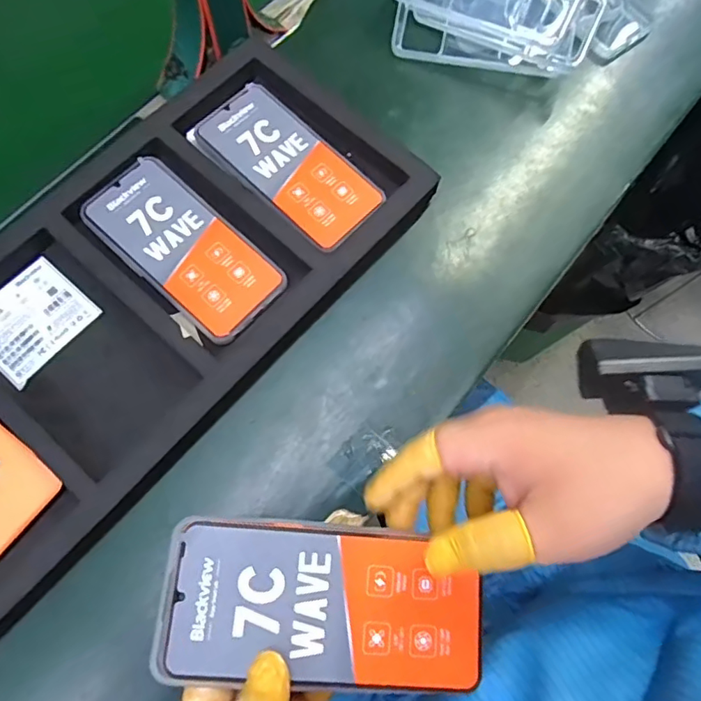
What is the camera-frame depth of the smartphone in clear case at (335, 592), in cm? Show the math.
Edges: (160, 600), (482, 611)
Actual size across the line of sight ≈ 16.8 cm
Size in pixels = sqrt((482 - 160)^2 + (611 - 600)^2) = 322 px
Focal length ≈ 520 px
Distance = focal length * actual size / size in pixels = 520 * 16.8 / 322 = 27.1 cm
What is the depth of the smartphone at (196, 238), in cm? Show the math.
Edges: (109, 184), (254, 316)
Actual size across the line of sight ≈ 15.7 cm
Size in pixels = sqrt((254 - 109)^2 + (316 - 184)^2) = 196 px
Distance = focal length * actual size / size in pixels = 520 * 15.7 / 196 = 41.7 cm
